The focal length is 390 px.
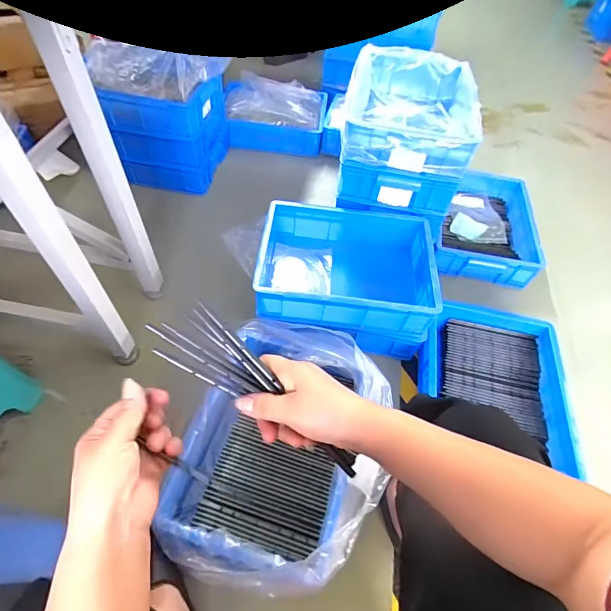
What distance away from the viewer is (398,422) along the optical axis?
0.34 m

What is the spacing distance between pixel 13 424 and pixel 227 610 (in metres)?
0.58

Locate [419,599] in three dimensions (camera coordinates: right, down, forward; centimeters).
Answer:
(12.2, 31.5, 41.5)

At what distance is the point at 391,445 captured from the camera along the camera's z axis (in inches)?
13.41

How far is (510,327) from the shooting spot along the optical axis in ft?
3.39

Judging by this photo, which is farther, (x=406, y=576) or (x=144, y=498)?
(x=406, y=576)

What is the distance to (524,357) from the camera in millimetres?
986

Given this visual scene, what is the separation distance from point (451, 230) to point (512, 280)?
9.91 inches

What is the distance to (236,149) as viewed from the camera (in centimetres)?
152.4

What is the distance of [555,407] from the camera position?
0.86 m

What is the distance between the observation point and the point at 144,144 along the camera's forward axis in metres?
1.14

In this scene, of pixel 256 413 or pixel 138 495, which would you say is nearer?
pixel 138 495

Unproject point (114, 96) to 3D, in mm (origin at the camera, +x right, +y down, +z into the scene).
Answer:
(-517, -565, 1047)

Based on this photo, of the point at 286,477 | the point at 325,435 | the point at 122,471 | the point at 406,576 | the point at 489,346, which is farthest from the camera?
the point at 489,346

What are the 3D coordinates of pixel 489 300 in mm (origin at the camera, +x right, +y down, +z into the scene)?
(679, -20, 1430)

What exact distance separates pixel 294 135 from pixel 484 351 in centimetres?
105.5

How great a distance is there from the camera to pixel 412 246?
1.07m

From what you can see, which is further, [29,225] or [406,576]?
[29,225]

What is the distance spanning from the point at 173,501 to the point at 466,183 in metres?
1.49

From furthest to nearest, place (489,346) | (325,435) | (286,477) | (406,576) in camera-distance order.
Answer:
(489,346)
(286,477)
(406,576)
(325,435)

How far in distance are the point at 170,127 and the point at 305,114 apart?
0.59 metres

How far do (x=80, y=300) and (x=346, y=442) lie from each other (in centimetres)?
61.7

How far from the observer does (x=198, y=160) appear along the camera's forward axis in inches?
47.70
